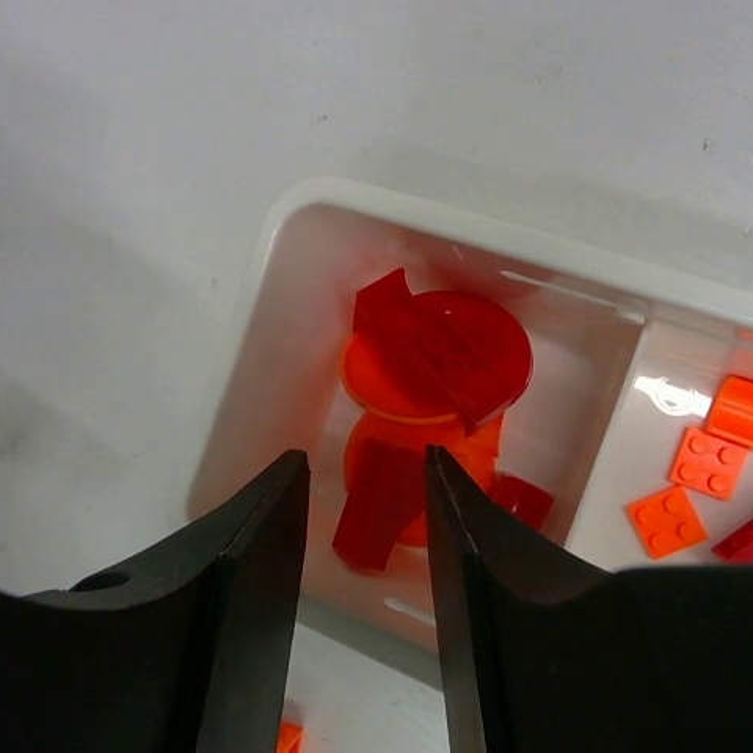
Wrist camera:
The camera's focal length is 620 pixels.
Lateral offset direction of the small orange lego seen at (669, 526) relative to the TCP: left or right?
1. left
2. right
2. right
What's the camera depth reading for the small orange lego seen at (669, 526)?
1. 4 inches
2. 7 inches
2. 7 inches
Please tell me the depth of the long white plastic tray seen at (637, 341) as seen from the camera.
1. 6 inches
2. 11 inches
1. 6 inches
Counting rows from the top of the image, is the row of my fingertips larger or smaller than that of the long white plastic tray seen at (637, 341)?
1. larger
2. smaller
1. larger
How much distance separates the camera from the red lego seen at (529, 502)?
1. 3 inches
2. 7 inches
2. 7 inches
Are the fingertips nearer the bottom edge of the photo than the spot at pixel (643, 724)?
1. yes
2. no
2. no
